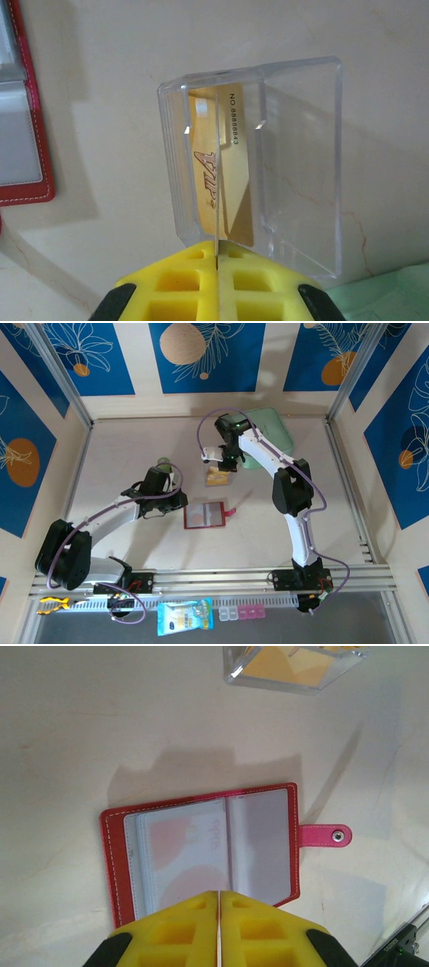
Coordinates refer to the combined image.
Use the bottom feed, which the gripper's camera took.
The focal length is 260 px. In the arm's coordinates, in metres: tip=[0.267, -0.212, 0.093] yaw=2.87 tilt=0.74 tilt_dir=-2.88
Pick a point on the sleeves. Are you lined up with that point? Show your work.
Sleeves: at (258, 841)
Spot straight below the gripper: (145, 861)
Error right in the picture ≈ 0.090 m
Error up in the picture ≈ -0.003 m
Picture right, in the arm's axes = (cos(yaw), sin(yaw)) = (cos(2.87), sin(2.87)) = (-0.963, 0.268)
Picture up, in the arm's axes = (-sin(yaw), cos(yaw)) = (-0.268, -0.963)
Move = error right * picture right + error up * picture up = 0.090 * (-0.963, 0.268) + (-0.003) * (-0.268, -0.963) = (-0.086, 0.027) m
New position = tip + move = (0.267, -0.212) + (-0.086, 0.027) = (0.181, -0.185) m
Distance to move = sqrt((-0.086)^2 + 0.027^2) = 0.090 m
Lined up (within 0.02 m)? 0.090 >= 0.02, so no
